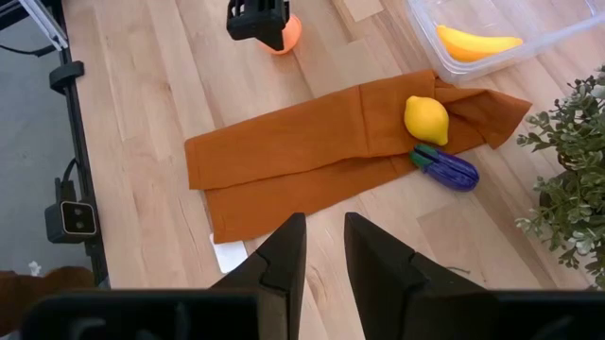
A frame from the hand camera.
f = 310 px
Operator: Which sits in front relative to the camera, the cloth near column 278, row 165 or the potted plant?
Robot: It looks like the potted plant is nearer.
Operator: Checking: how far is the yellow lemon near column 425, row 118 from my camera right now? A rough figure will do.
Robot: About 330 millimeters from the camera.
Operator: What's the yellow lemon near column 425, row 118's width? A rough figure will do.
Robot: My estimate is 45 millimeters.
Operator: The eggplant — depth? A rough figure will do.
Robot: Around 322 millimeters.
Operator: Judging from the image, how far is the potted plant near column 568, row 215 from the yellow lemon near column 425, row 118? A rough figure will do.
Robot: About 162 millimeters apart.
